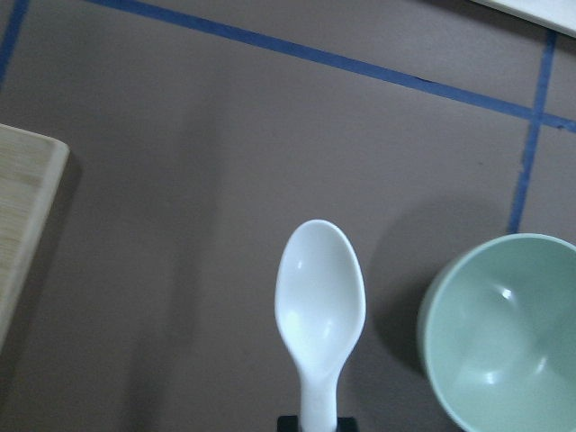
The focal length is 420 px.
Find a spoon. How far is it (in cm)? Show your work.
Location: (320, 301)
Edges: (277, 325), (363, 325)
Span in the image = 363 − 277 = 86 px
Actual span ≈ 3.4 cm
Distance from the camera = focal length × actual span / span in the image = 420 × 3.4 / 86 = 16.6 cm
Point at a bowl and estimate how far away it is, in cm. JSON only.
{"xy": [497, 317], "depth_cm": 31.6}
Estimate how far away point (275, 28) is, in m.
0.32
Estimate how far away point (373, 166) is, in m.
0.32
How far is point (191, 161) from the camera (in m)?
0.30
